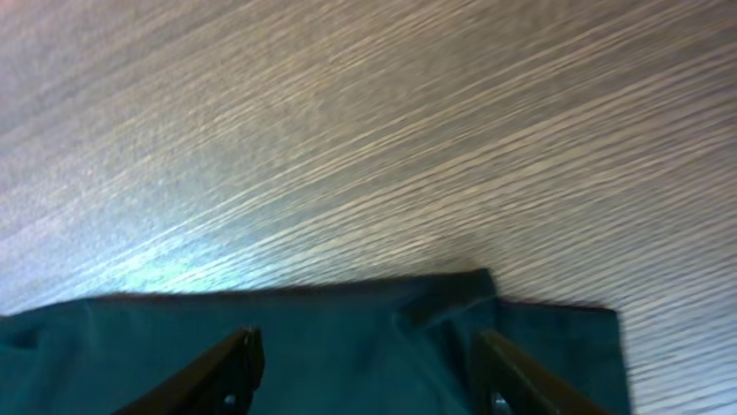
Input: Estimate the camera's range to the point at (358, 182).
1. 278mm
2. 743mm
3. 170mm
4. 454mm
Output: 3
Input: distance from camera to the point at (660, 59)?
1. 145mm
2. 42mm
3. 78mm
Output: 1
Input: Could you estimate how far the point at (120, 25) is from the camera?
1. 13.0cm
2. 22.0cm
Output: 2
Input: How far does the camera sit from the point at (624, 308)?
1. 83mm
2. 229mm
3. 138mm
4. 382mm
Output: 3
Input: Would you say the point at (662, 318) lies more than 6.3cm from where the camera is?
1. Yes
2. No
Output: 1
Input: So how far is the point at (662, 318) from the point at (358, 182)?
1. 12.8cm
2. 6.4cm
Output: 1
